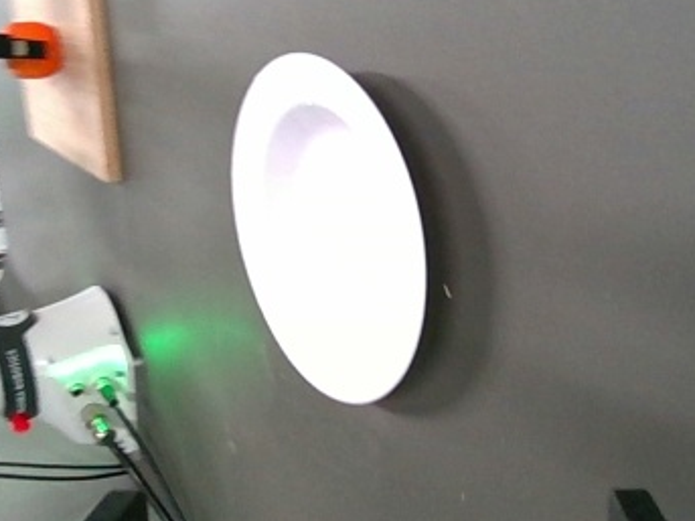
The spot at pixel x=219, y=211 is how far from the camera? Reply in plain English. It's 27.3 in away.
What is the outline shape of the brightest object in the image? Oval, as seen in the image
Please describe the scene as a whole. A white plate lies on a plain grey surface and casts a dark shadow to its right. At the upper left is a light wooden piece with an orange and black part, and at the lower left is a pale device with black cables and a green glow. Dark objects are partly visible along the bottom edge.
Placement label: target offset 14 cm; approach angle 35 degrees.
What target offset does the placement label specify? 14 cm
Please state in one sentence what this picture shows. The picture shows a bright white plate on a grey surface, with a wooden piece and a light-coloured device with cables to its left.
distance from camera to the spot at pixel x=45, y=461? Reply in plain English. Somewhere near 43.2 in.
